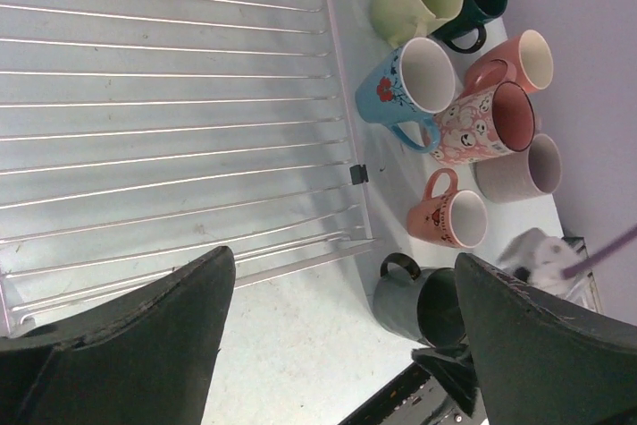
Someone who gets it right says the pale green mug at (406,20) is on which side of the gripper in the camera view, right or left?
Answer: right
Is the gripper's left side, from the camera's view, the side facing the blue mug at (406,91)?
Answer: no
